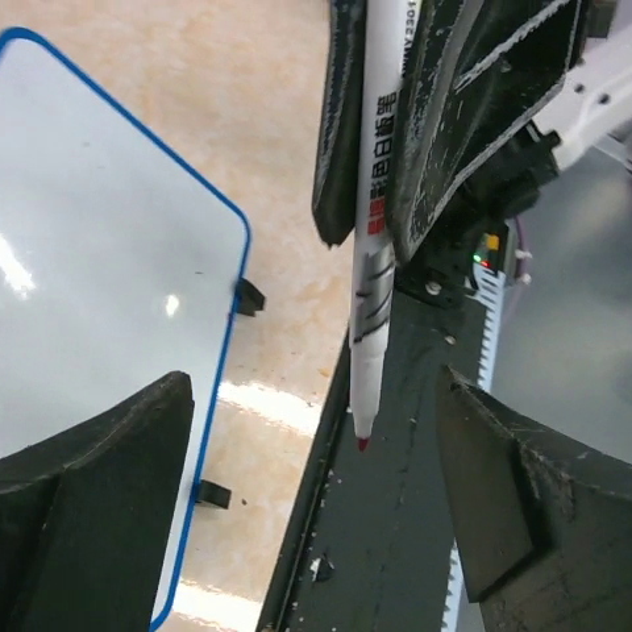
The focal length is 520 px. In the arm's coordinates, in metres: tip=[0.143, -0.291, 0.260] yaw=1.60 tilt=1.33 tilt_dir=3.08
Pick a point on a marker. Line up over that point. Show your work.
Marker: pixel (393, 19)
Where the gripper would land: (202, 483)
Offset right in the image ≈ -0.010 m, ignoring height (the point only appears right of the landing spot because of the viewpoint)
Offset up in the image ≈ 0.050 m
Image right, in the arm's axes = (cos(yaw), sin(yaw)) = (cos(1.60), sin(1.60)) = (-0.029, 1.000)
Image up, in the arm's axes = (-sin(yaw), cos(yaw)) = (-1.000, -0.029)
Move = offset right × image right + offset up × image up = -0.010 × (-0.029, 1.000) + 0.050 × (-1.000, -0.029) = (-0.050, -0.011) m
Target = tip + move = (0.143, -0.291) + (-0.050, -0.011) = (0.093, -0.302) m
Distance to move = √((-0.050)² + (-0.011)²) = 0.051 m
Lined up to begin with (within 0.02 m)? 0.051 ≥ 0.02, so no
